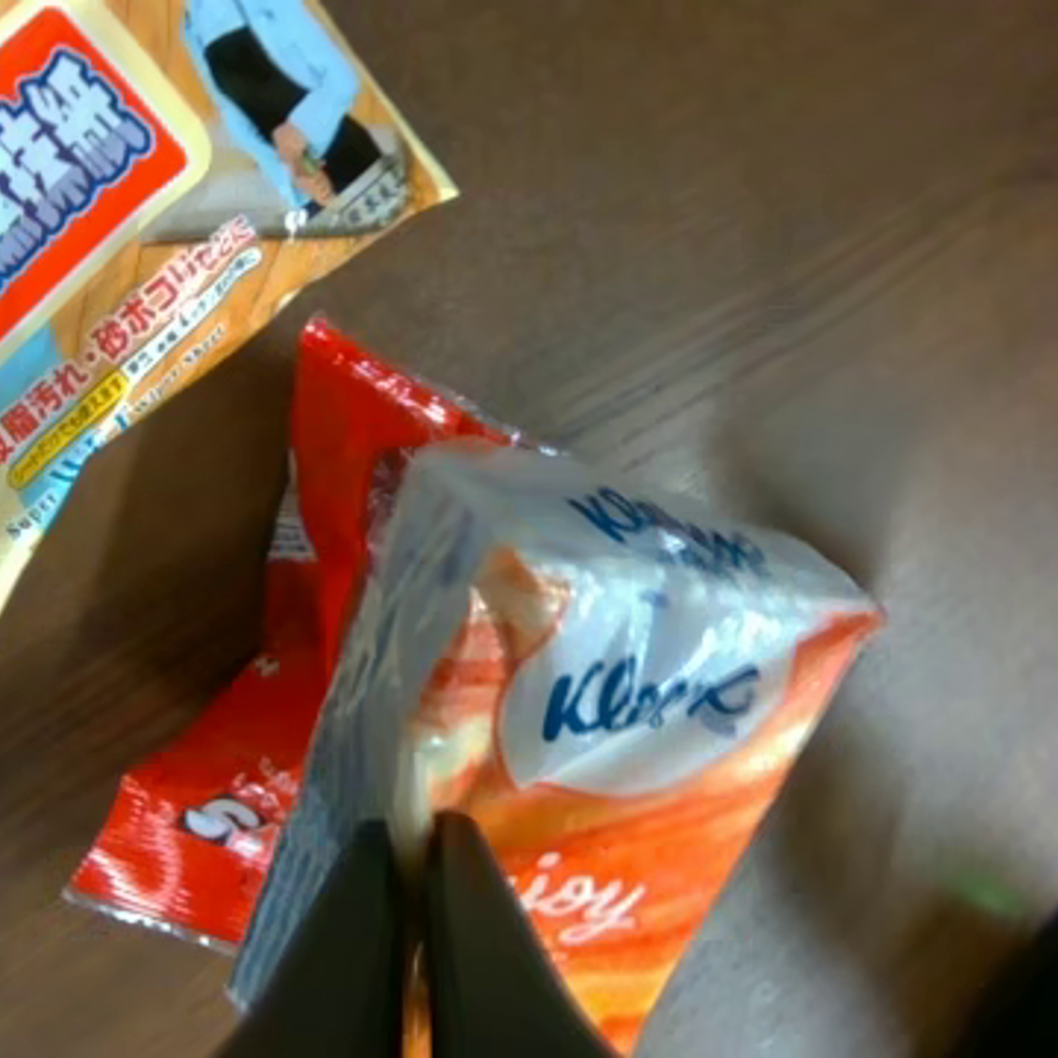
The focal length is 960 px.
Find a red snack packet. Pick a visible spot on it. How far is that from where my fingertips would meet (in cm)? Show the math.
Where the fingertips would meet: at (412, 868), depth ≈ 9.5 cm
Red snack packet: at (174, 868), depth ≈ 21.8 cm
Ahead = object depth − fingertip depth = 21.8 − 9.5 = 12.3 cm
Right of the fingertips ≈ -5.6 cm
Down from the fingertips ≈ 4.4 cm
Total distance = √(ahead² + right² + down²) = √(12.3² + (-5.6)² + 4.4²) = 14.2 cm
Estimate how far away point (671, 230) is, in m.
0.320
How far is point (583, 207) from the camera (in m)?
0.306
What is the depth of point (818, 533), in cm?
35.7
